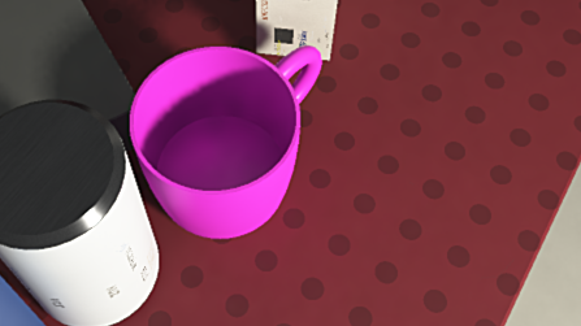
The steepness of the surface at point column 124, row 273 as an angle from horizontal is 90°.
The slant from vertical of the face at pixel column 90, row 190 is 90°.
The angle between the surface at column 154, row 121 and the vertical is 4°.
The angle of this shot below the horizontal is 63°.
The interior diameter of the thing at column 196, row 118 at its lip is 3 in.
